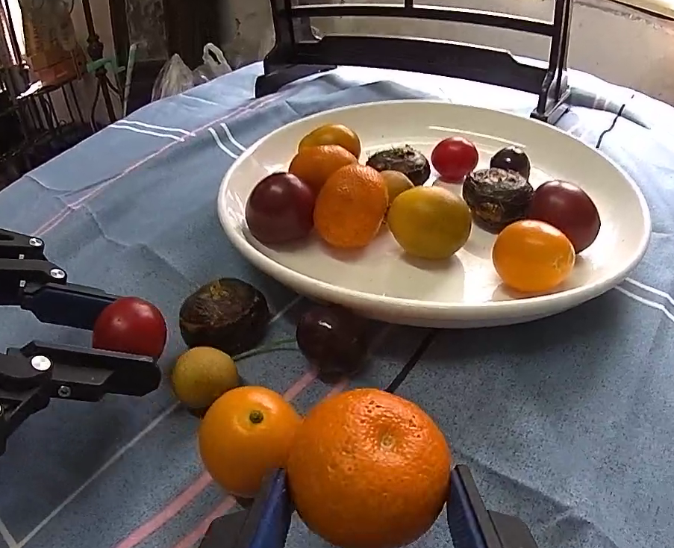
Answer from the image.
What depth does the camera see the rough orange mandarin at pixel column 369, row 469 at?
10.1 cm
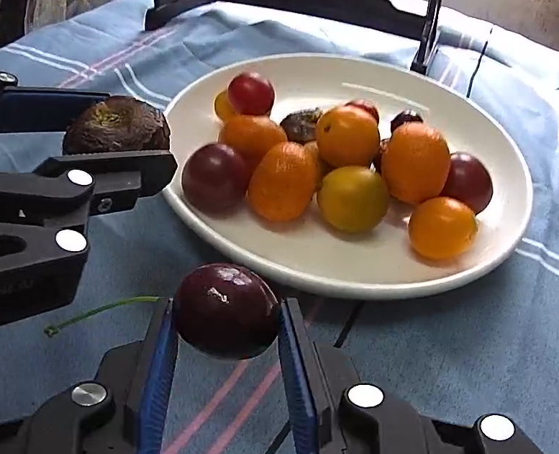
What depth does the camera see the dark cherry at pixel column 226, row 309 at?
11.2 cm
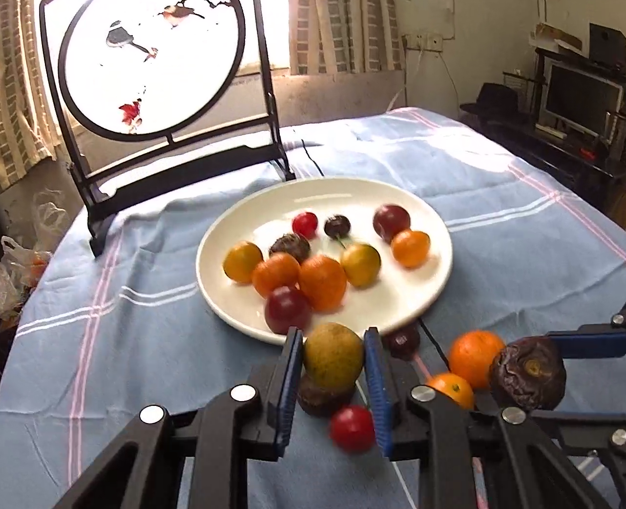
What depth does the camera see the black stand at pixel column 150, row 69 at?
33.6 cm
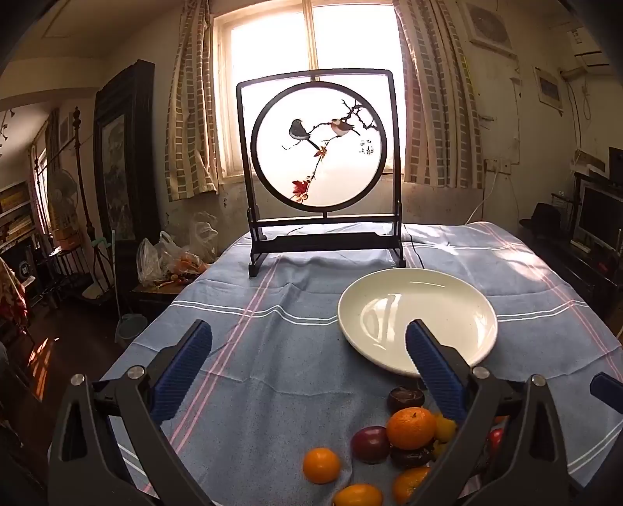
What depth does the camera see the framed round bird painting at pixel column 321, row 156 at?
49.0 cm
